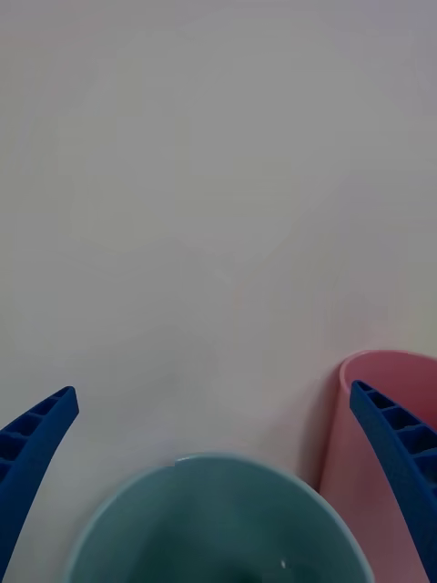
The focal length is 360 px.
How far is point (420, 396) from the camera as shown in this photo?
0.429m

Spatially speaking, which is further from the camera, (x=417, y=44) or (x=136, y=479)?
(x=417, y=44)

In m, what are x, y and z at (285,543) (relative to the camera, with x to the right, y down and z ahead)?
(0.051, 0.185, 0.263)

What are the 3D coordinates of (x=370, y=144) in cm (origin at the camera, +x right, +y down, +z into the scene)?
(13.5, -13.1, 31.4)

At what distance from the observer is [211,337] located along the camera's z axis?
0.904ft

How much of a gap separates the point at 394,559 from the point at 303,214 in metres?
0.344

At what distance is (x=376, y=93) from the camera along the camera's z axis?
0.302m

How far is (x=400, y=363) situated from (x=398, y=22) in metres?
0.343

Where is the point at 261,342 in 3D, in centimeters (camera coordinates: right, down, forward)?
(3.9, 4.3, 31.2)

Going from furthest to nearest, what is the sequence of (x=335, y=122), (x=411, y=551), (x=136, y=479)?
(x=411, y=551)
(x=335, y=122)
(x=136, y=479)

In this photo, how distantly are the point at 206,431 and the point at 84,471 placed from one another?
0.335 ft

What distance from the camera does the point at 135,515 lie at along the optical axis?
0.805ft

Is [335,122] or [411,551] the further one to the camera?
[411,551]

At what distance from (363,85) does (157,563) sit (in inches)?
16.41

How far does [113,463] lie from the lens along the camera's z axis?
0.853 ft

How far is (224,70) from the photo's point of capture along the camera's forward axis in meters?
0.230

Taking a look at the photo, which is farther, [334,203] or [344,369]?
[344,369]

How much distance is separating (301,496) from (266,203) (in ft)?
0.687

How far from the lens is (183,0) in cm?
20.7

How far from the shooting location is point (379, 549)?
0.351m

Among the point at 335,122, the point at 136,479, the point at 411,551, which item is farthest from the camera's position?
the point at 411,551

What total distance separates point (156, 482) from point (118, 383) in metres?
0.077

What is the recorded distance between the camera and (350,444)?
1.144 feet
